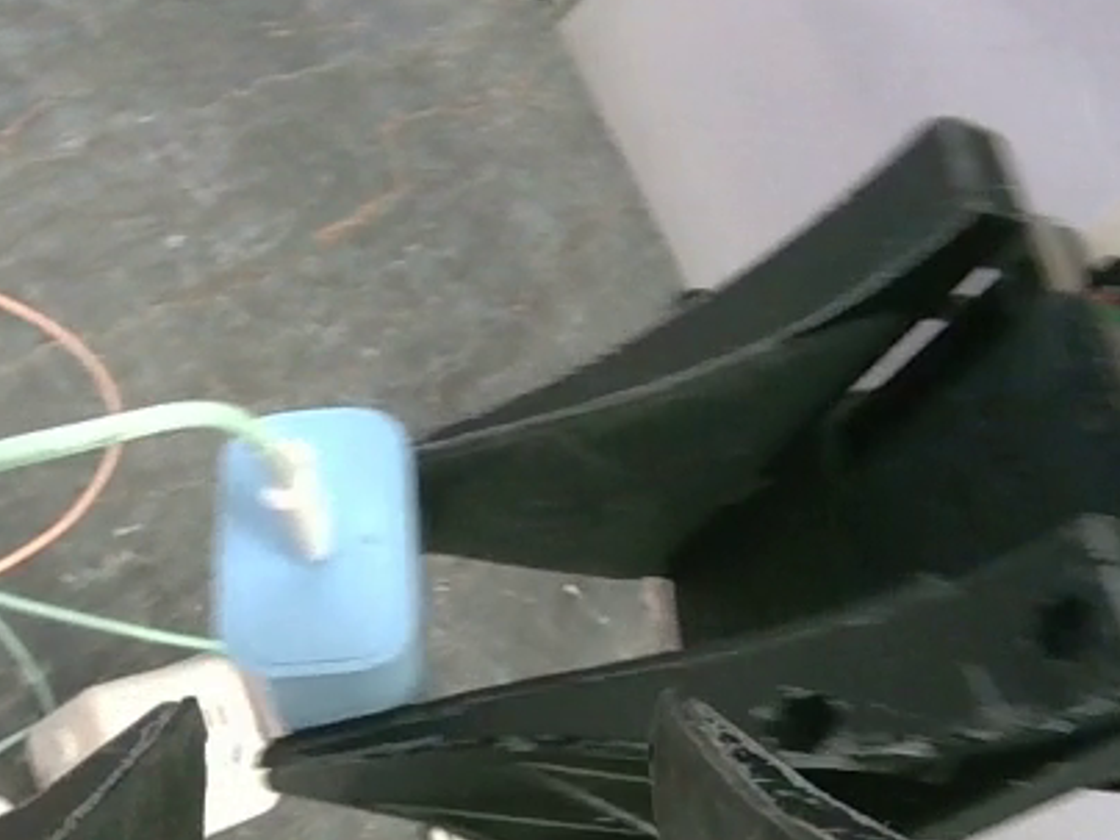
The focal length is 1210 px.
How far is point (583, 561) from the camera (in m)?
0.23
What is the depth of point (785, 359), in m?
0.18
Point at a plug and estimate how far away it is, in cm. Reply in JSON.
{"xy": [317, 616], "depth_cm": 16.3}
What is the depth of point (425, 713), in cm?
17.4
